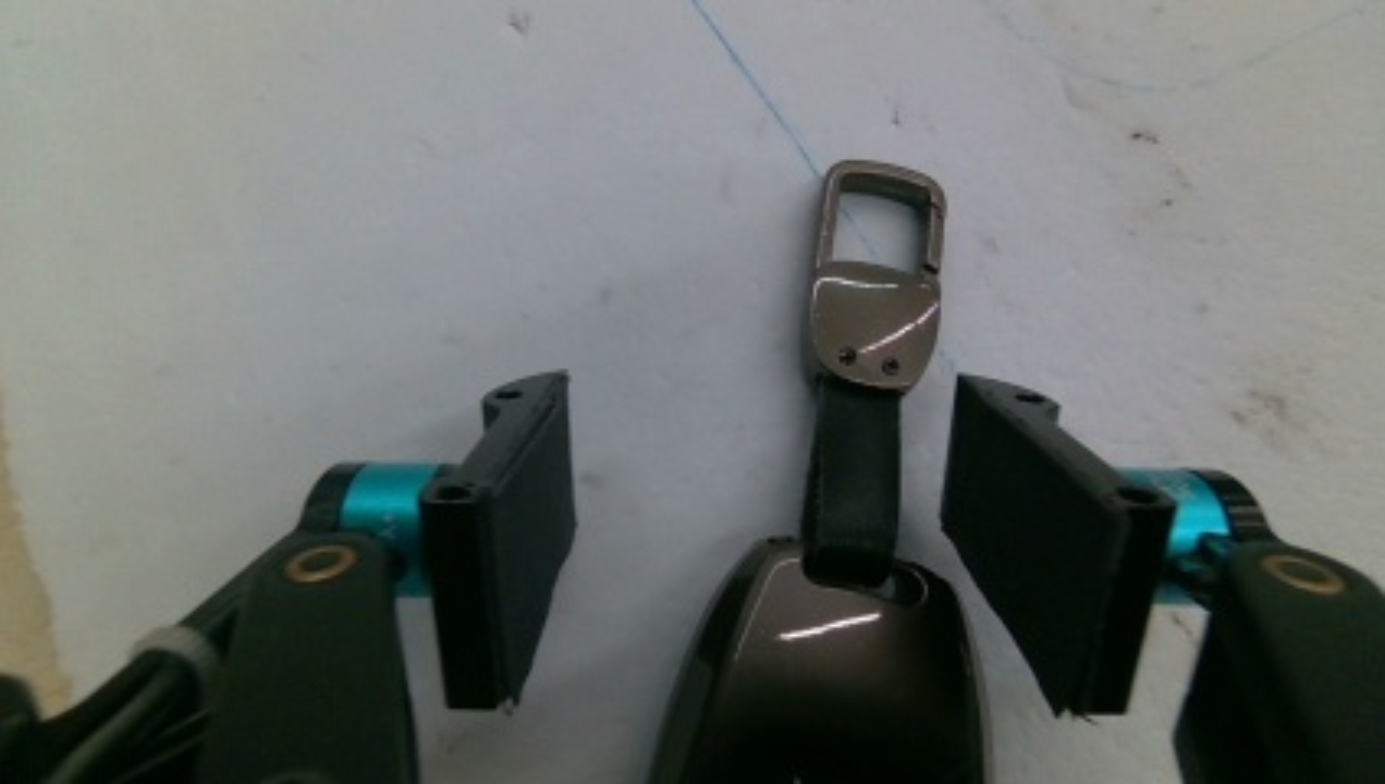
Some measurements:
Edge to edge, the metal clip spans 2 centimeters.
